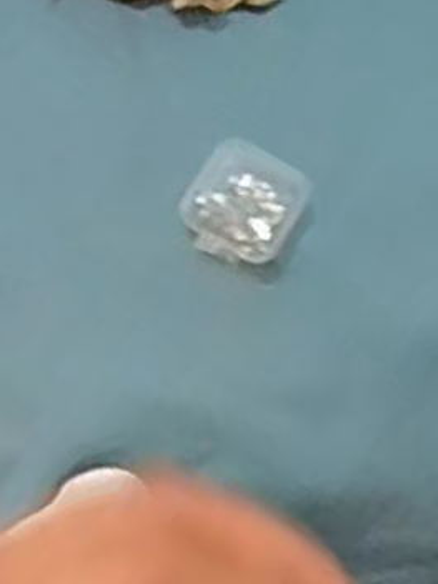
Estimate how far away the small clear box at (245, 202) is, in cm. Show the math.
Endpoints: (271, 154), (211, 256)
Physical span ≈ 3.9 cm
Span in pixels = √((271 - 211)² + (256 - 154)²) = 118 px
Focal length ≈ 1110 px
Distance from the camera = focal length · physical span / span in pixels = 1110 · 3.9 / 118 = 36.7 cm
